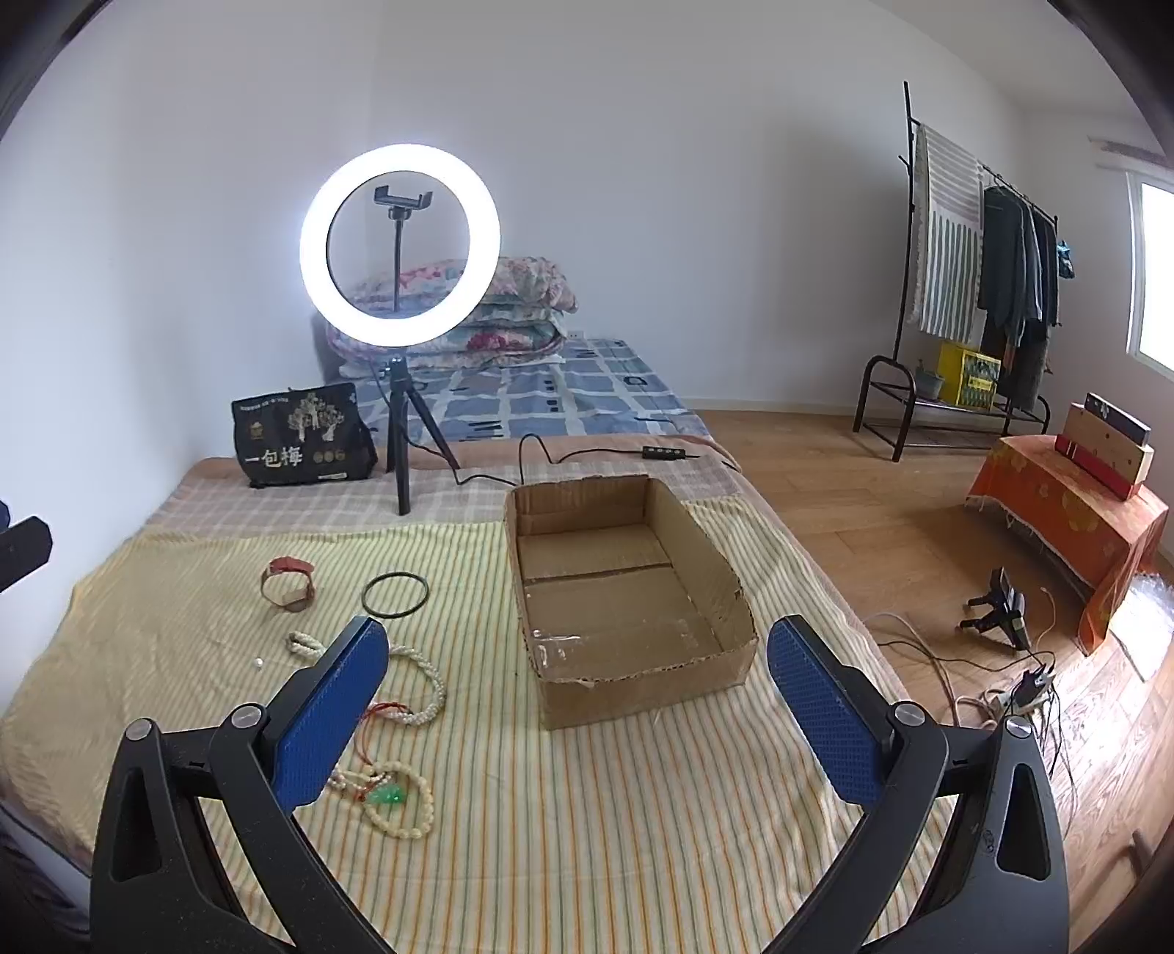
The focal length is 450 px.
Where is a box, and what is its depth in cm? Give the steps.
Pixel: (633, 610)
Edges: (520, 612), (730, 567)
Size in the image = sqrt((730 - 520)**2 + (612 - 567)**2) = 215 px
Physical size ~ 19.0 cm
Depth = focal length * physical size / size in the image = 450 * 19.0 / 215 = 39.8 cm
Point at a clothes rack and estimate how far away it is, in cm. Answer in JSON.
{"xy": [902, 392], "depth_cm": 152.9}
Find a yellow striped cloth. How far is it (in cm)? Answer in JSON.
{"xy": [687, 826], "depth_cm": 22.2}
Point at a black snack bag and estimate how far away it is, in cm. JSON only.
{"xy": [312, 435], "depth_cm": 59.3}
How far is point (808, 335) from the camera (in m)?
1.76
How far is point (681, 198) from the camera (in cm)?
146.7
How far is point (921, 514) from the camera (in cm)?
115.1
